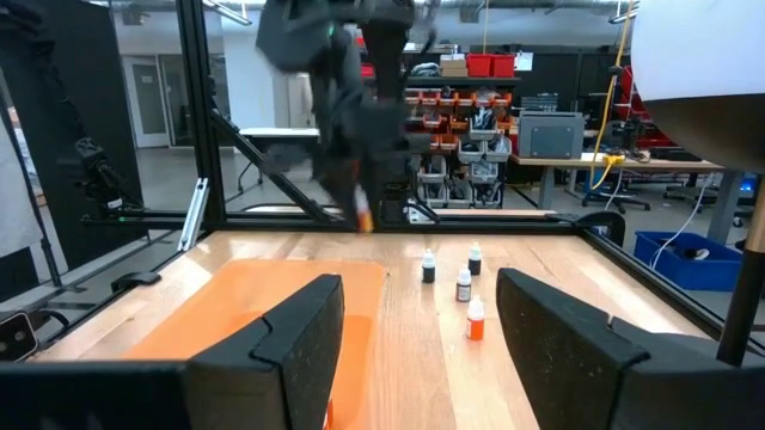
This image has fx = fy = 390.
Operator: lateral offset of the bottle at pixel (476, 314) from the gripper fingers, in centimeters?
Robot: Maybe 9.0 centimeters right.
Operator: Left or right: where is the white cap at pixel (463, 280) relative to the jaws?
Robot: I'm going with right.
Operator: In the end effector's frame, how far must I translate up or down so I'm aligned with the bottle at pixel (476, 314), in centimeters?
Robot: It's 19.5 centimeters down in the gripper's frame.
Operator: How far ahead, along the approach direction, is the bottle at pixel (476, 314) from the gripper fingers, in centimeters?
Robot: About 26.6 centimeters.
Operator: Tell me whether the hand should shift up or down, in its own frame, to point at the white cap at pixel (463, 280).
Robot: The gripper should go down.
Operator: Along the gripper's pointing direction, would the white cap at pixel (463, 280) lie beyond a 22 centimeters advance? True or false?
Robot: True
